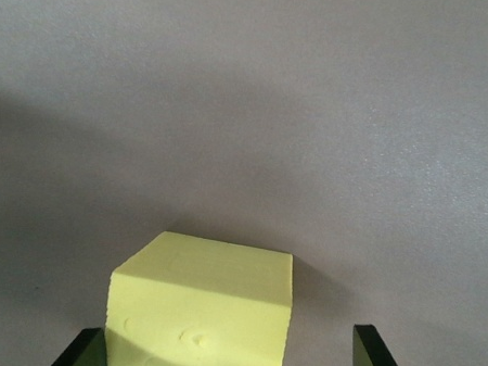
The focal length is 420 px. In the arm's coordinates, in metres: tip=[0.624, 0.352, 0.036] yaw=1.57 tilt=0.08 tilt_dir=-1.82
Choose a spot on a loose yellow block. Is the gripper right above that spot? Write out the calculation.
Loose yellow block: pixel (200, 343)
Where the gripper would land: (229, 333)
Error right in the image ≈ -0.006 m
Error up in the image ≈ 0.009 m, ignoring height (the point only appears below the landing spot because of the viewpoint)
Image right, in the arm's axes = (cos(yaw), sin(yaw)) = (cos(1.57), sin(1.57)) = (0.001, 1.000)
Image up, in the arm's axes = (-sin(yaw), cos(yaw)) = (-1.000, 0.001)
Move = error right * image right + error up * image up = -0.006 * (0.001, 1.000) + 0.009 * (-1.000, 0.001) = (-0.009, -0.006) m
Target = tip + move = (0.624, 0.352) + (-0.009, -0.006) = (0.615, 0.346) m
Distance to move = sqrt((-0.009)^2 + (-0.006)^2) = 0.011 m
Lined up (within 0.02 m)? 0.011 < 0.02, so yes
